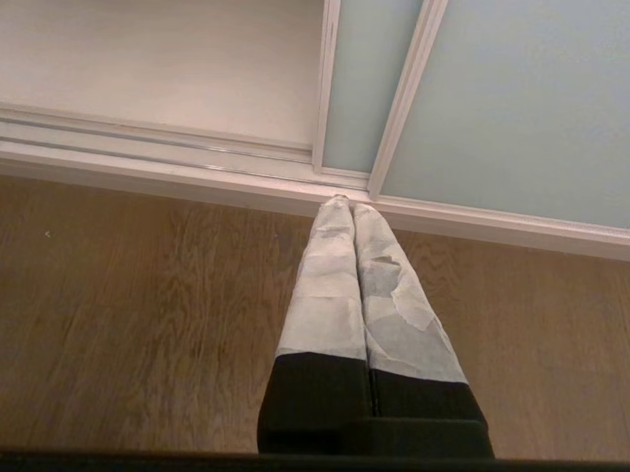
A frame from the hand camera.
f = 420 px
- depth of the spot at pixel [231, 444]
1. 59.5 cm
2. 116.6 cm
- 1
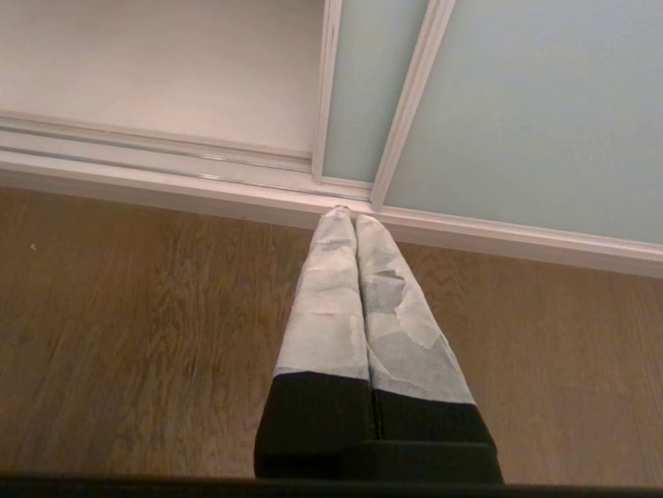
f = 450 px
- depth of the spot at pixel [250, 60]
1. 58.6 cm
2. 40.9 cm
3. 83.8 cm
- 3
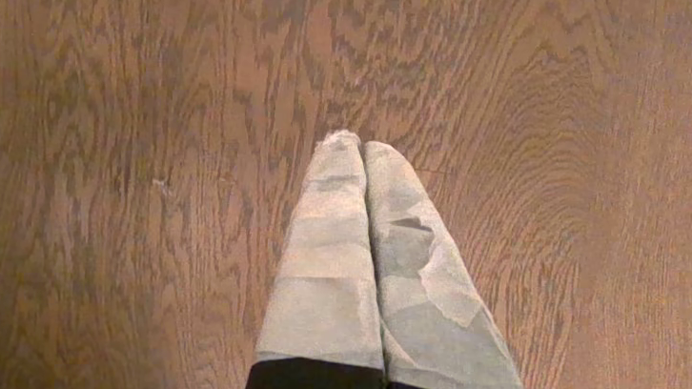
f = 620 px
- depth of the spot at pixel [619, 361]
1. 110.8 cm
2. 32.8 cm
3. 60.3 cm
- 3
